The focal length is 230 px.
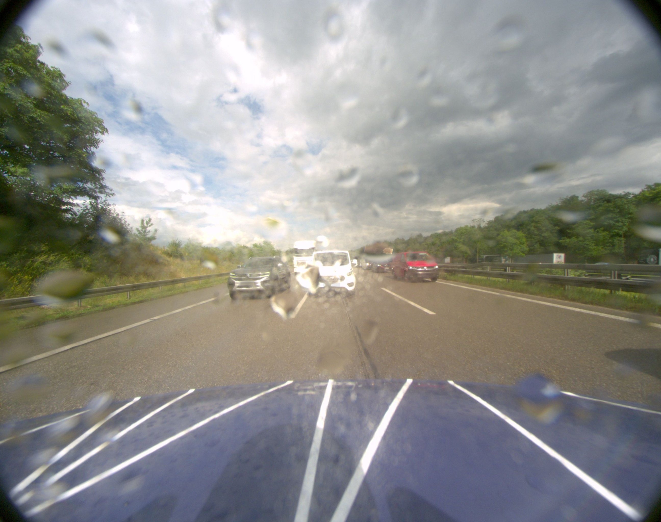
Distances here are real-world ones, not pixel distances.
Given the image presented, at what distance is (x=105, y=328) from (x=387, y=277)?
1690 centimetres

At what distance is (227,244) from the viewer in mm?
45029

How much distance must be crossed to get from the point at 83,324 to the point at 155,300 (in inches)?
159

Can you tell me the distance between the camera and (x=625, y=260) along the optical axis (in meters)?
54.7

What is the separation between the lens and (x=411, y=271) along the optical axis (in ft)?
46.1

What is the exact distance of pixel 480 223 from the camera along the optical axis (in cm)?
6303

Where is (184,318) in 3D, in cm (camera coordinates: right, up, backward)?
(-457, -169, -719)

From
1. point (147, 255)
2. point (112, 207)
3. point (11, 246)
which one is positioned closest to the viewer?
point (11, 246)

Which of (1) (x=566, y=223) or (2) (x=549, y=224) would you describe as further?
(1) (x=566, y=223)

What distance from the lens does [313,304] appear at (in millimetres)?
8784

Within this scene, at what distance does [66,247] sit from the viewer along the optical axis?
12494 mm

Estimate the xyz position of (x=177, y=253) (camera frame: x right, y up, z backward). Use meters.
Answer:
(-17.47, 1.10, -26.31)

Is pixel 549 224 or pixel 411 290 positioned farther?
pixel 549 224

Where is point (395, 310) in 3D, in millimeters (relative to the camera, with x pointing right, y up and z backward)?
(2072, -1509, -7493)

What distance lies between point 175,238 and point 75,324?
56272mm

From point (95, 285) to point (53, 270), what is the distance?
1.61m

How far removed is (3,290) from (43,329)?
15.0 ft

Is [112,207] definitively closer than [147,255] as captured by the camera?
Yes

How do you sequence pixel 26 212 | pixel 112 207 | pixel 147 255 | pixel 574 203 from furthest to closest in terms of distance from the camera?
1. pixel 574 203
2. pixel 147 255
3. pixel 112 207
4. pixel 26 212

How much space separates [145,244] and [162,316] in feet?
65.2

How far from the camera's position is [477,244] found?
64622 millimetres

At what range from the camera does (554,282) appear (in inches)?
317

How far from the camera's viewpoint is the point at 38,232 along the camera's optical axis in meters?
12.2
